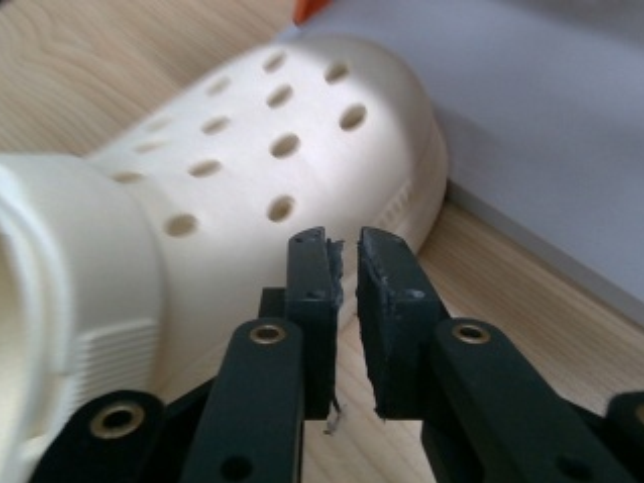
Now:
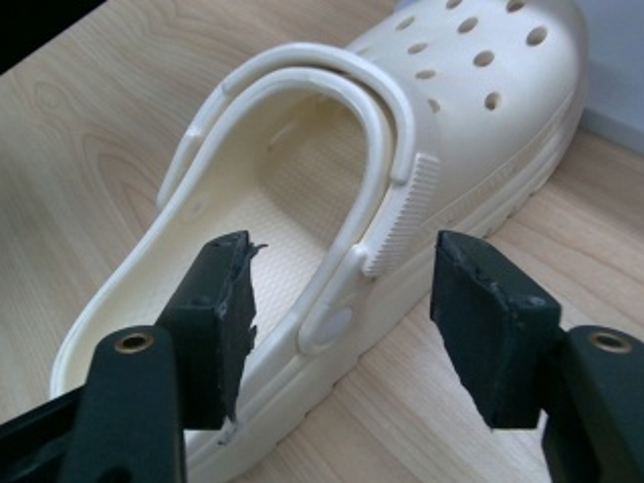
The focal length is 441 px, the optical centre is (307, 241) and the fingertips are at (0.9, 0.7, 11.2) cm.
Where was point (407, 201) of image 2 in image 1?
[77, 395]
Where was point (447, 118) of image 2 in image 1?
[201, 241]
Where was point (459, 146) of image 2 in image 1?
[212, 282]
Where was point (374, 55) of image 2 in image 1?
[167, 131]
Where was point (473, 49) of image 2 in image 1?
[274, 131]
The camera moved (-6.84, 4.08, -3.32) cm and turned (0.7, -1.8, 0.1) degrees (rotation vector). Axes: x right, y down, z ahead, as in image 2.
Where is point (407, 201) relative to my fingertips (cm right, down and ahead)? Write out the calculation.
Match in image 1: (77, 395)
Lens distortion: small
Without the rotation = (77, 395) rotated by (-0.7, 1.8, -0.1) degrees = (94, 399)
Parallax in x = 94 - 407 = -313 px
Pixels from centre = 94 - 307 = -213 px
Depth = (focal length * move right - pixels from centre * move ahead) / parallax = (441 * (-6.84) - (-213) * (-3.32)) / (-313) = (-3016.44 - 707.16) / (-313) = -3723.6 / (-313) = 11.9 cm
Right of the camera = (x - centre x) * depth / focal length = (407 - 307) * 11.9 / 441 = 2.7 cm
Down from the camera = (y - centre y) * depth / focal length = (201 - 241) * 11.9 / 441 = -1.1 cm
Offset = (right, down, depth) - fingertips = (2.7, -1.1, 11.9) - (0.9, 0.7, 11.2) = (1.8, -1.8, 0.7) cm
Between the fingers? maybe
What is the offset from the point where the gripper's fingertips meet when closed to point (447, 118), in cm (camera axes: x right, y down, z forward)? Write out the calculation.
Match in image 1: (201, 241)
Lens distortion: small
Without the rotation = (201, 241) rotated by (-0.7, 1.8, -0.1) degrees = (216, 247)
Parallax in x = 216 - 447 = -231 px
Pixels from centre = 216 - 307 = -91 px
Depth = (focal length * move right - pixels from centre * move ahead) / parallax = (441 * (-6.84) - (-91) * (-3.32)) / (-231) = (-3016.44 - 302.12) / (-231) = -3318.56 / (-231) = 14.4 cm
Right of the camera = (x - centre x) * depth / focal length = (447 - 307) * 14.4 / 441 = 4.6 cm
Down from the camera = (y - centre y) * depth / focal length = (118 - 241) * 14.4 / 441 = -4.0 cm
Offset = (right, down, depth) - fingertips = (4.6, -4.0, 14.4) - (0.9, 0.7, 11.2) = (3.7, -4.7, 3.2) cm
Between the fingers? no
